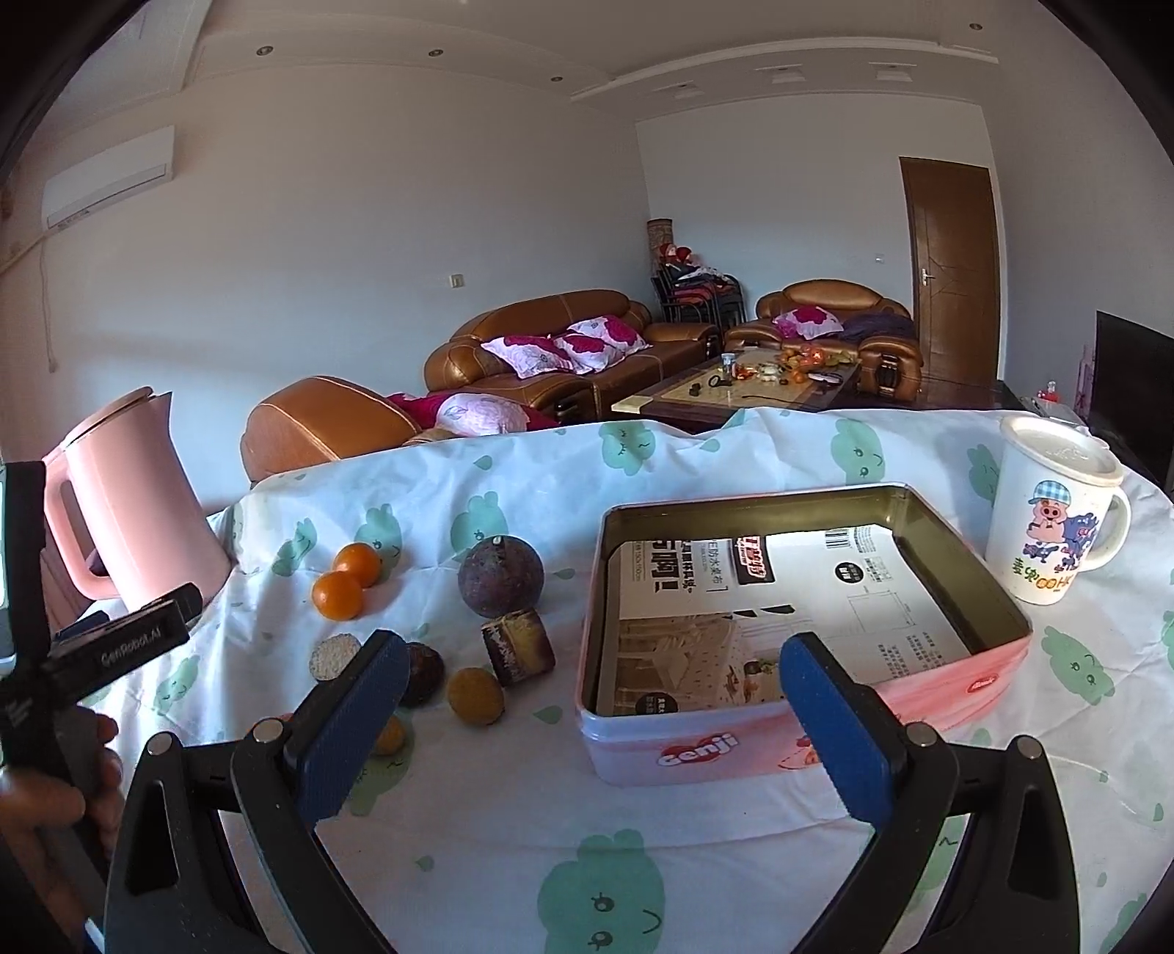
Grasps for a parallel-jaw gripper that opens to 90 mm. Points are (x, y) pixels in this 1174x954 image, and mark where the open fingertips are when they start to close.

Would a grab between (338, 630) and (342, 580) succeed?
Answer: No

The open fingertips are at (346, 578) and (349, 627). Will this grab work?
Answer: No

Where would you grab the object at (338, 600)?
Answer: [[305, 619], [376, 585]]

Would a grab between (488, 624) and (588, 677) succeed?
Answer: No

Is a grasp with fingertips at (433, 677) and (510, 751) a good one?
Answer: No

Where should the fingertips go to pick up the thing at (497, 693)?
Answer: [[468, 652], [536, 699]]

